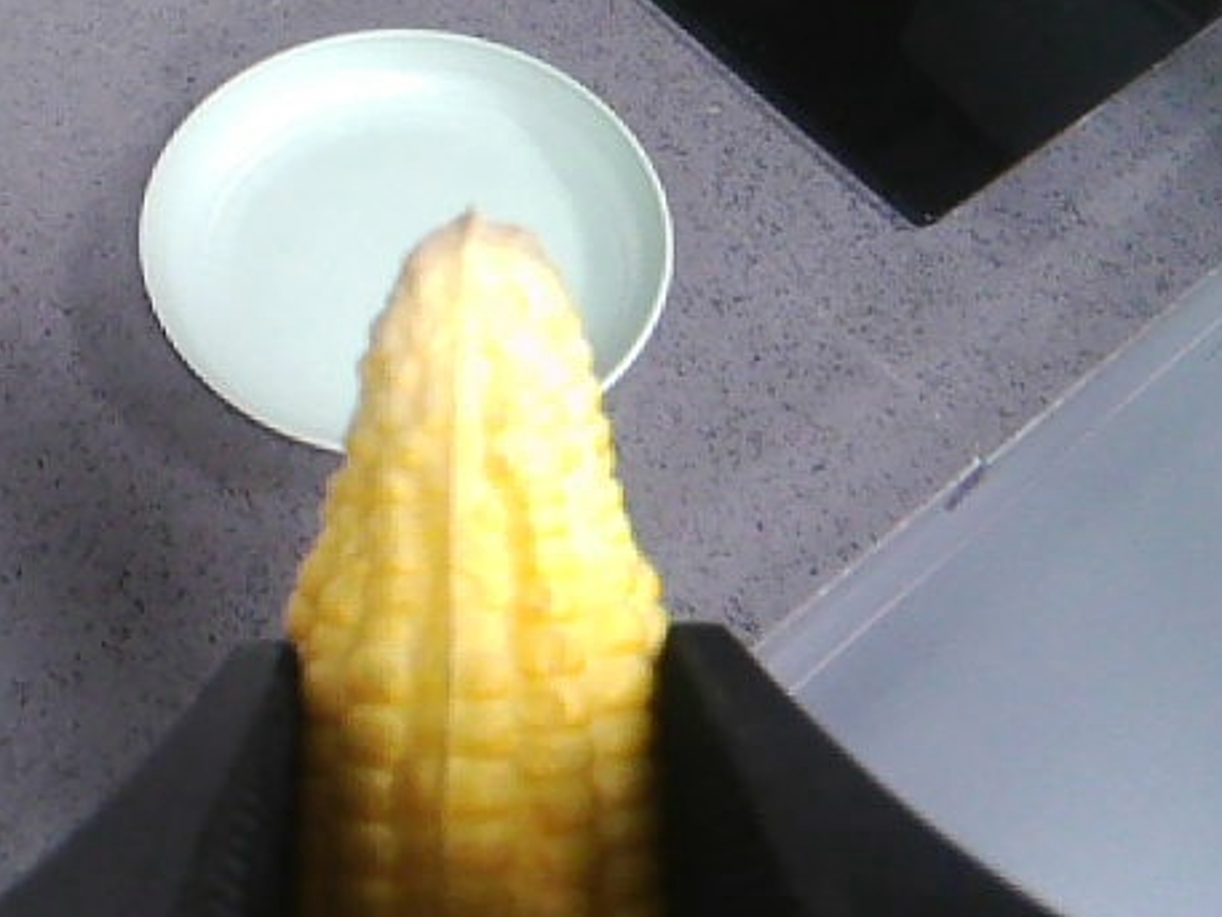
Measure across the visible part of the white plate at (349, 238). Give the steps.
Physical span ≈ 19.5 cm
Opposite edges: (147, 287), (652, 166)
Span in pixels = √((652 − 147)² + (287 − 166)²) = 519 px
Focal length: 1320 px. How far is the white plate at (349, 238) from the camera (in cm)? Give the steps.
Distance from the camera = focal length × physical span / span in pixels = 1320 × 19.5 / 519 = 49.6 cm
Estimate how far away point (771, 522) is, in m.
0.466
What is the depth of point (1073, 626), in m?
1.390
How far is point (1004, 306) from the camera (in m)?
0.520
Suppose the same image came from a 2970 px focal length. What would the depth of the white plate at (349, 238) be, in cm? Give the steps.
Distance from the camera = focal length × physical span / span in pixels = 2970 × 19.5 / 519 = 111.6 cm
